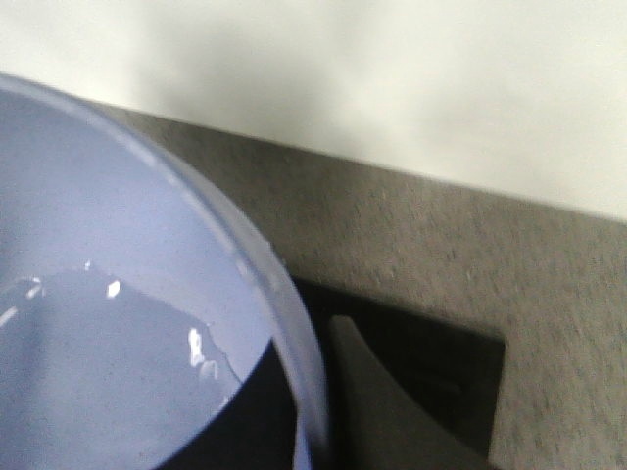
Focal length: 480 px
Distance of the surface at [331, 238] from the lens (inches)? No need to be exact. 14 in.
Along the viewing direction, how far away is the surface at [307, 371] (inches)? No need to be exact. 4 in.
Need depth of the surface at [191, 335] from the camera. Answer in inches. No need to be exact. 6 in.
Please estimate how far the surface at [331, 238] lies from the surface at [307, 371]. Answer in inches. No need to be exact. 11 in.
Would the surface at [286, 440] be more than 2 in from the camera in this shot? Write 1 for yes and 0 for no. 1
